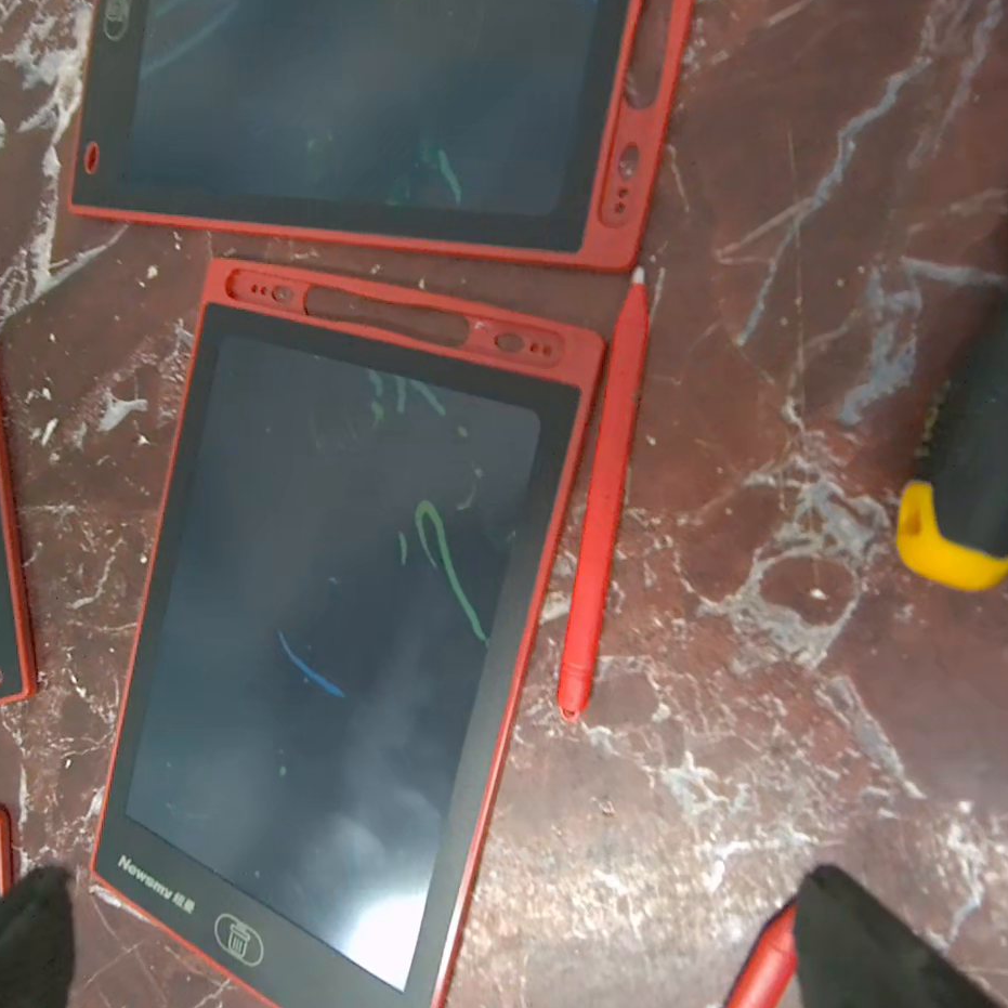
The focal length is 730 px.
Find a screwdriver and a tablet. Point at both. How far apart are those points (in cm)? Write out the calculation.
Screwdriver: at (1005, 428), depth ≈ 14.7 cm
Tablet: at (377, 446), depth ≈ 23.2 cm
Difference in the image plane ≈ 13.2 cm
Depth difference = 23.2 − 14.7 = 8.5 cm
Distance = √(difference in the image plane² + depth difference²) = √(13.2² + 8.5²) = 15.7 cm
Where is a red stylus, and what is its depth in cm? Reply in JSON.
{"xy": [630, 338], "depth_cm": 20.1}
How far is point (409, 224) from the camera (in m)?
0.227
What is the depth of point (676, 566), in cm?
19.7
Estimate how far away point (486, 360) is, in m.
0.216
